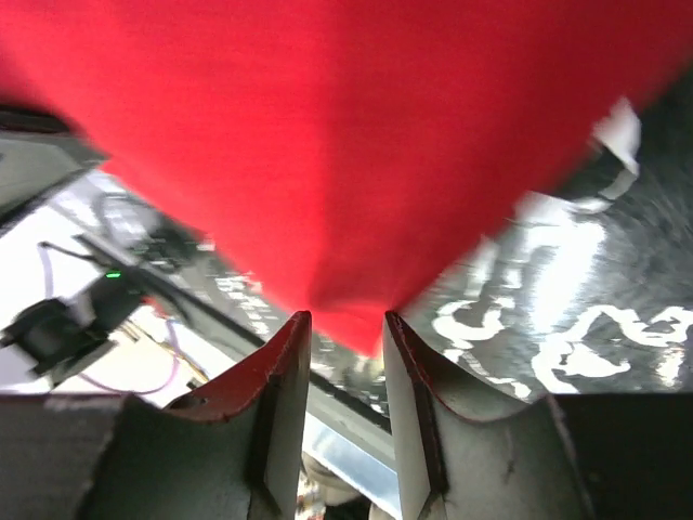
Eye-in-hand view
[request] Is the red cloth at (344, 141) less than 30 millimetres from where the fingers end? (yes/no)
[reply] no
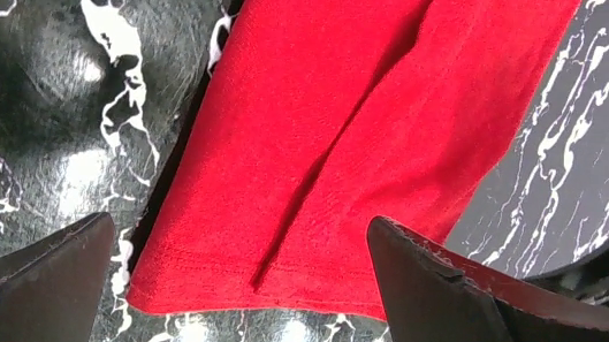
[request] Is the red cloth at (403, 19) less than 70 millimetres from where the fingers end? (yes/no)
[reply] no
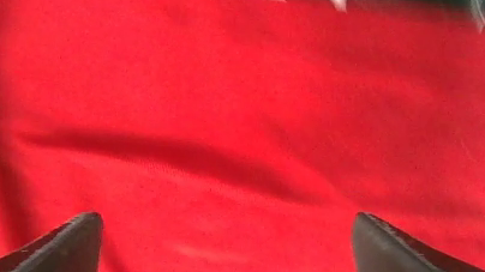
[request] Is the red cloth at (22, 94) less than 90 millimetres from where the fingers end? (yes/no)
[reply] no
